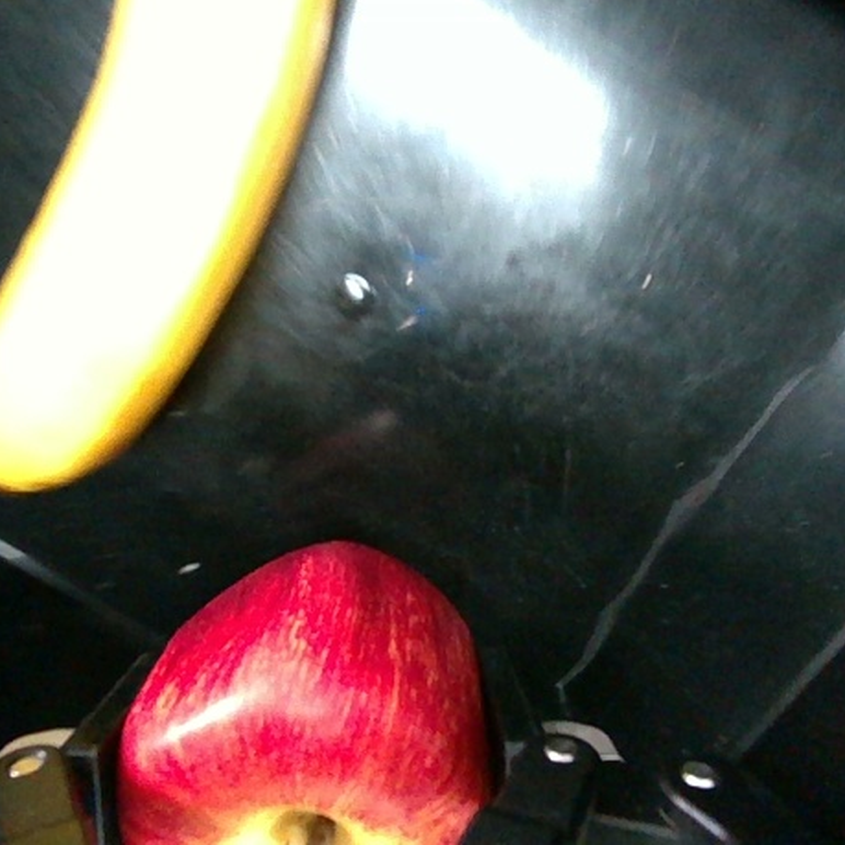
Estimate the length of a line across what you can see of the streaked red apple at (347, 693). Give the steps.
True size ≈ 5.9 cm
Edges: (138, 693), (483, 693)
Size in the image = 483 − 138 = 345 px
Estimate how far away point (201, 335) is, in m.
0.15
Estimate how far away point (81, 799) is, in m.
0.10
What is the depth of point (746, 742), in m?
0.19
